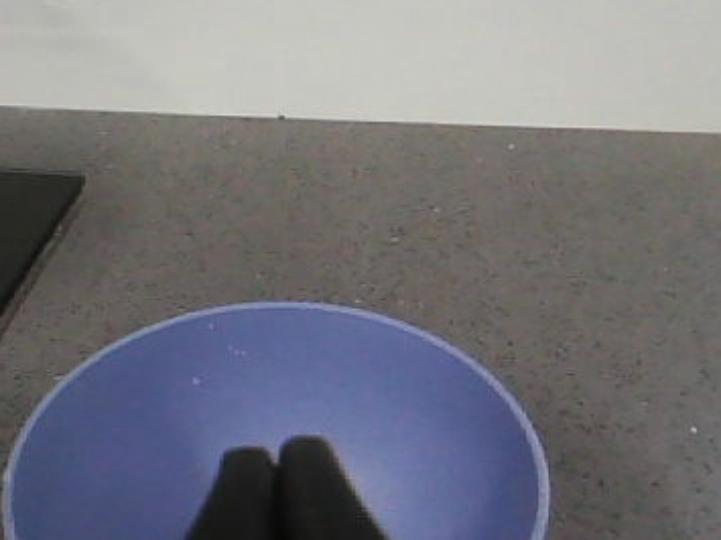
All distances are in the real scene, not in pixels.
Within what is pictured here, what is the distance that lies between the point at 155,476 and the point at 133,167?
29.0 cm

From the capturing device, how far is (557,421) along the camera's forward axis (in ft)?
1.322

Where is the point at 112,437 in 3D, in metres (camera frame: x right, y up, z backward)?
(-0.079, -0.053, -0.313)

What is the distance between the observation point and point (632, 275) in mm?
494

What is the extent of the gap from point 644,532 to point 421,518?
0.088 metres

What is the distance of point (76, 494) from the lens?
0.293 m

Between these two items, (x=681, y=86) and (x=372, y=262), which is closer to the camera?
(x=372, y=262)

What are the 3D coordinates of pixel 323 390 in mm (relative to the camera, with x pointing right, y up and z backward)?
(-13, -41, -341)

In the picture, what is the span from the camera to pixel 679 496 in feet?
1.217

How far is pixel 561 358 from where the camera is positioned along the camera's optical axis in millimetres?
437

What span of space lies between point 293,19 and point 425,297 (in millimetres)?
236

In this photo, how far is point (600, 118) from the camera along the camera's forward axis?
0.647 meters

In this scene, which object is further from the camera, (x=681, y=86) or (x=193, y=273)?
(x=681, y=86)

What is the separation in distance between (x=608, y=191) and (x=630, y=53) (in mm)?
113

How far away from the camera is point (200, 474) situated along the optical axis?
338 mm

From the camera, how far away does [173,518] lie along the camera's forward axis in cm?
32.6

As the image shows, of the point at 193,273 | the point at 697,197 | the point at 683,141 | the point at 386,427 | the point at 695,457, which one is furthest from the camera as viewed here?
the point at 683,141

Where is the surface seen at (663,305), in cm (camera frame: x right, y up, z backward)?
(13.8, -1.6, -47.3)

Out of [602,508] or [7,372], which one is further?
[7,372]

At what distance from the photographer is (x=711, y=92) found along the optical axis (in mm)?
632

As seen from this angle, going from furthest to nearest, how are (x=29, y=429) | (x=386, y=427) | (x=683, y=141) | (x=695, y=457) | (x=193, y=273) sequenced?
(x=683, y=141) > (x=193, y=273) > (x=695, y=457) > (x=386, y=427) > (x=29, y=429)

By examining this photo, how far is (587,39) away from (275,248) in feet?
0.831

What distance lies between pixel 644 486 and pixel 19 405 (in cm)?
24.5
